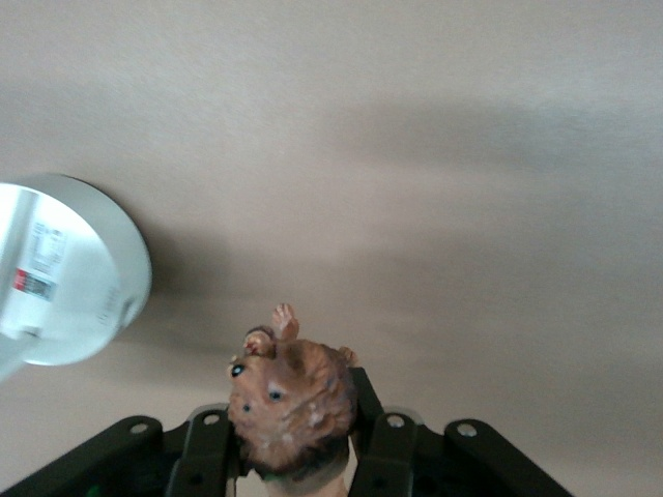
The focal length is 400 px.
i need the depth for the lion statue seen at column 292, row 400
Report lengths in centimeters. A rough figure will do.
roughly 10cm
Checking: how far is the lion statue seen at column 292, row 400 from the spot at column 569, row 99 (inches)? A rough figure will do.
roughly 9in
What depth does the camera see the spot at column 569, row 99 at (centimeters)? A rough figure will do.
roughly 23cm
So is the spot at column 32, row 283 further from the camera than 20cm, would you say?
yes
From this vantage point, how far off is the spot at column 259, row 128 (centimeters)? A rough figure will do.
roughly 24cm
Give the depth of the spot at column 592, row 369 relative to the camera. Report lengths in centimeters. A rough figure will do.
roughly 28cm
